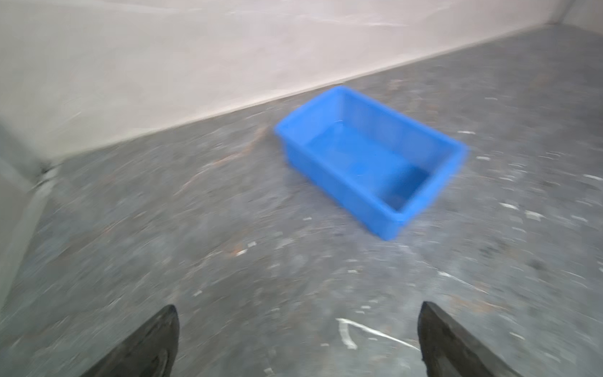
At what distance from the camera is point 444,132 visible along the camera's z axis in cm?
38.8

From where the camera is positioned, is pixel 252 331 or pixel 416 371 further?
pixel 252 331

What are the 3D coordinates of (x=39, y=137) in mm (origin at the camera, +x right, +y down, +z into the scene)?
(-438, -80, 396)

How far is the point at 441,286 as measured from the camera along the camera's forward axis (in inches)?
9.77

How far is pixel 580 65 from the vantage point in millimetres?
474

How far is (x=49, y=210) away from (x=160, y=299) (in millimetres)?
259

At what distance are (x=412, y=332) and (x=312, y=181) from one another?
0.654 ft

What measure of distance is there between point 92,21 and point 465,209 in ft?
1.81

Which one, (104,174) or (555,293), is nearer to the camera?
(555,293)

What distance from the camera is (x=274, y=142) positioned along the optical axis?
16.06 inches

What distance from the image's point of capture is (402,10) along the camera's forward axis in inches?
18.91

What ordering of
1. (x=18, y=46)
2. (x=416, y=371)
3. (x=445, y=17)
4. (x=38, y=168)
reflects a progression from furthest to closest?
(x=445, y=17) → (x=38, y=168) → (x=18, y=46) → (x=416, y=371)

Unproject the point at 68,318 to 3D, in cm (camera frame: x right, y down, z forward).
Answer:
(-25.0, 13.1, 25.7)

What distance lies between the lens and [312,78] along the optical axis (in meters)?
0.50

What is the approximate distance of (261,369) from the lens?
217 mm

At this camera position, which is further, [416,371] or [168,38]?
[168,38]

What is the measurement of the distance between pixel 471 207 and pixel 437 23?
0.43m

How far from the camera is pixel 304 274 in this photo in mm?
266

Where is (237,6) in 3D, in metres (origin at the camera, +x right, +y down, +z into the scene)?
(-0.101, -0.268, 0.377)

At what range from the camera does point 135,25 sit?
1.152ft

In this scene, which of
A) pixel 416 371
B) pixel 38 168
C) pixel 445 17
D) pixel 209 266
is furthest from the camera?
pixel 445 17

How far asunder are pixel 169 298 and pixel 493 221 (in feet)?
1.25

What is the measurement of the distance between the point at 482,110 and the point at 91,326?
612 mm
